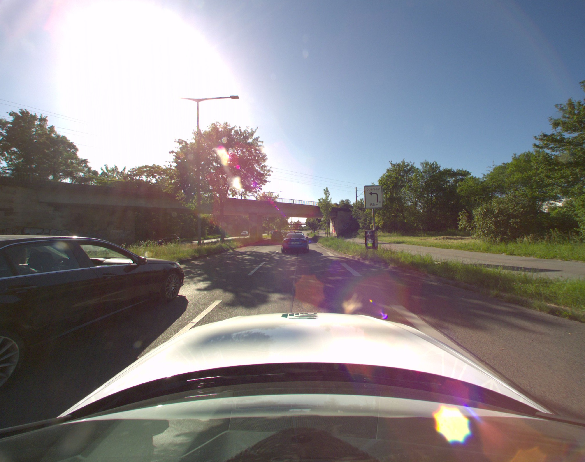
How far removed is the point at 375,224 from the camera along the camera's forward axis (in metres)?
36.8

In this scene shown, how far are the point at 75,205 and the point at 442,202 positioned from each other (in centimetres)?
4808

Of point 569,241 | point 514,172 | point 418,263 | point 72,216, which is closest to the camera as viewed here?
point 418,263

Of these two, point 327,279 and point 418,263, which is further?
point 418,263

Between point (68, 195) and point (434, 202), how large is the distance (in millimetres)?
48628

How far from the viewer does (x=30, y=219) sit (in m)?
19.4

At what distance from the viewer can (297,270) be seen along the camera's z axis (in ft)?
27.4

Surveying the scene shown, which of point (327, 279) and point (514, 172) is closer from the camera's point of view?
point (327, 279)

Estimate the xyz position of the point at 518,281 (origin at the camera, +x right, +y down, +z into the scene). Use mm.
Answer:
(5171, 1188, 5093)

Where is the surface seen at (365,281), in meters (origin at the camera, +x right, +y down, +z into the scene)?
(2.08, 1.56, 6.66)

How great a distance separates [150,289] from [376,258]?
29.4ft

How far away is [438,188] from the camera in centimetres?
3505

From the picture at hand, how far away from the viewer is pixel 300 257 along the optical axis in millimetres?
12757

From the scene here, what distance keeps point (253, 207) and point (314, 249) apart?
1905cm

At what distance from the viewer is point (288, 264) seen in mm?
9937

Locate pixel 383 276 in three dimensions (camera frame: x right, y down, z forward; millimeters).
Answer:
(2902, 1535, 7289)

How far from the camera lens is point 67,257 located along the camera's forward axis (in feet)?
9.39

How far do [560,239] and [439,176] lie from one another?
96.8 feet

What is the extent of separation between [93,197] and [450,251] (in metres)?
31.5

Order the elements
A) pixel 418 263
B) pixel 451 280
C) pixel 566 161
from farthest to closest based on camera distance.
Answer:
pixel 566 161
pixel 418 263
pixel 451 280

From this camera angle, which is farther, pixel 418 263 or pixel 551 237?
pixel 551 237

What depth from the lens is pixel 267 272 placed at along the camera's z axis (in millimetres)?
8061

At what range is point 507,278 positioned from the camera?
5.44m
